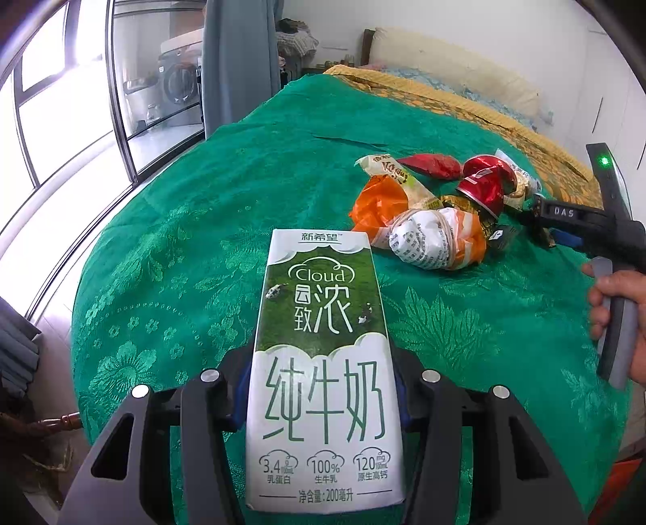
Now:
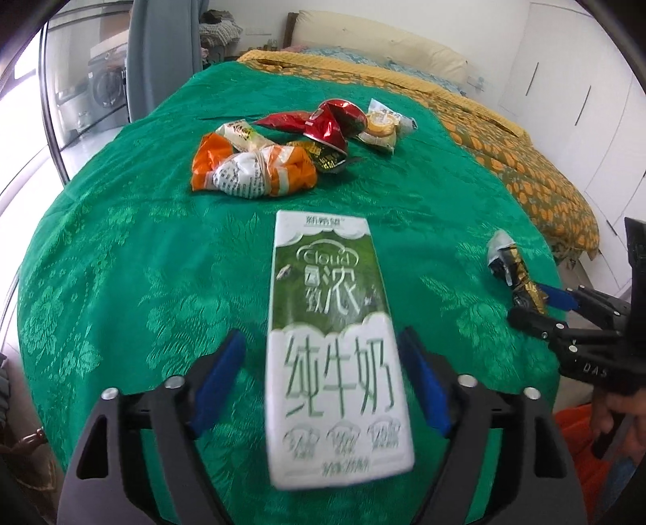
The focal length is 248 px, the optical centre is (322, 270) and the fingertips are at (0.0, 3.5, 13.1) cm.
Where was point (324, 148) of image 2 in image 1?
[480, 211]
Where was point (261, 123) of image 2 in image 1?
[408, 164]
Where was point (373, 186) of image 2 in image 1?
[524, 263]
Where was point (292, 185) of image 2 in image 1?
[470, 261]
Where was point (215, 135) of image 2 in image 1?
[389, 181]
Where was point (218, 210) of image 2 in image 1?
[396, 281]
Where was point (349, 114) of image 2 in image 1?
[510, 179]
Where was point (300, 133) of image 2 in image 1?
[442, 181]
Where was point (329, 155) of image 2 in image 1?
[485, 221]
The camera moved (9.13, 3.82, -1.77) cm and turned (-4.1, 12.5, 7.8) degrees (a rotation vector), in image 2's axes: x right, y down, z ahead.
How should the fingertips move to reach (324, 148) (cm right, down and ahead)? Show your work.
Match in image 1: (480, 211)
Lens distortion: too large to triangulate
Depth ≈ 22.9 cm
Right of the camera ≈ 0.2 cm
Down from the camera ≈ -12.4 cm
Offset = (right, down, depth) - fingertips = (0.2, -12.4, 22.9) - (0.0, 3.5, 13.1) = (0.2, -15.9, 9.8) cm
If I closed now, would that point be between the fingertips? no
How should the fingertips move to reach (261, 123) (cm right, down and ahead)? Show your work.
Match in image 1: (408, 164)
Lens distortion: too large to triangulate
Depth ≈ 24.1 cm
Right of the camera ≈ -6.9 cm
Down from the camera ≈ -16.8 cm
Offset = (right, down, depth) - fingertips = (-6.9, -16.8, 24.1) - (0.0, 3.5, 13.1) = (-6.9, -20.3, 11.0) cm
If I closed now, would that point be between the fingertips? no
